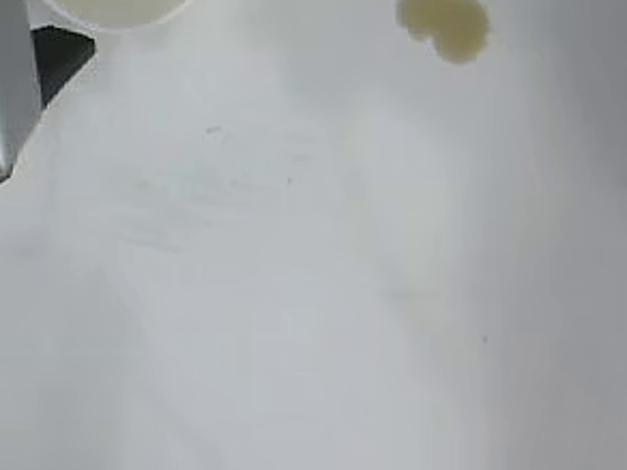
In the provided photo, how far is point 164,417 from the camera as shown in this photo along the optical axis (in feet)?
1.563

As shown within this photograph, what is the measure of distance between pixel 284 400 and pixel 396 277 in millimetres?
78

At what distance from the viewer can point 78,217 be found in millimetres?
490

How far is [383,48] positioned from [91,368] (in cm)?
21.8

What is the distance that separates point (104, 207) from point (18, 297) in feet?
0.269

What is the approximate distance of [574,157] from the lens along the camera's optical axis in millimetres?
332

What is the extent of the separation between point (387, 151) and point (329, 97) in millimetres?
30

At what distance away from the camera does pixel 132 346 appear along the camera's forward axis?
0.482 meters

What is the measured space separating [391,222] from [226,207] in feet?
0.260

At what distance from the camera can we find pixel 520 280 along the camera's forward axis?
13.86 inches

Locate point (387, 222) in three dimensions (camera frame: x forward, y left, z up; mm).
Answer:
(383, -26, 5)

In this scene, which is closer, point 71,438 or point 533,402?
point 533,402

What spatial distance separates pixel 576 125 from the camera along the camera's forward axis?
33.0 centimetres

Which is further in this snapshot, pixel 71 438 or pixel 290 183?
pixel 71 438

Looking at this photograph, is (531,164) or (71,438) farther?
(71,438)

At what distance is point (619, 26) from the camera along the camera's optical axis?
316 mm

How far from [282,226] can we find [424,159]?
71 millimetres

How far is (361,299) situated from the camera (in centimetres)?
39.6

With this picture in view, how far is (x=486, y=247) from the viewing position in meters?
0.359

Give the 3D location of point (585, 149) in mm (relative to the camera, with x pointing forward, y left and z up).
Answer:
(330, -82, 26)

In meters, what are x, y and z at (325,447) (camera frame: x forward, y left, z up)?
(0.419, -0.005, -0.081)
